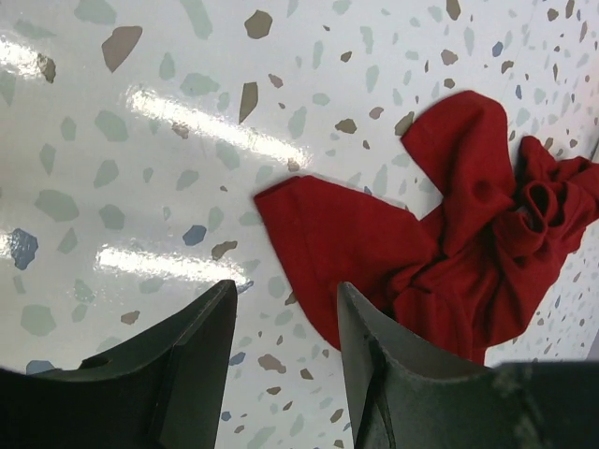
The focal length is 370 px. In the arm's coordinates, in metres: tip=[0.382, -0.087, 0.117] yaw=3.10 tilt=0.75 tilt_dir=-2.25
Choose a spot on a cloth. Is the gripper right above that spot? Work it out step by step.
Cloth: pixel (462, 275)
Spot straight below the gripper: (211, 228)
Error right in the picture ~ 0.215 m
Error up in the picture ~ -0.064 m
Picture right, in the arm's axes = (cos(yaw), sin(yaw)) = (cos(3.10), sin(3.10)) = (-0.999, 0.042)
Picture up, in the arm's axes = (-sin(yaw), cos(yaw)) = (-0.042, -0.999)
Move = error right * picture right + error up * picture up = 0.215 * (-0.999, 0.042) + (-0.064) * (-0.042, -0.999) = (-0.212, 0.073) m
New position = tip + move = (0.382, -0.087) + (-0.212, 0.073) = (0.170, -0.014) m
Length of the move = sqrt((-0.212)**2 + 0.073**2) = 0.224 m
Lined up (within 0.02 m)? 0.224 >= 0.02, so no
